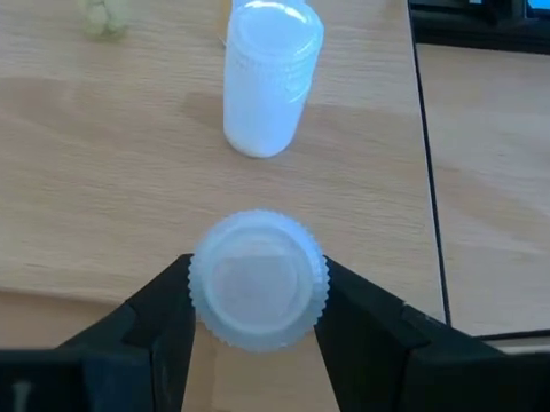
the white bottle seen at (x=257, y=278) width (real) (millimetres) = 33
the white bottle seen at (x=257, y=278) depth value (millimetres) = 85
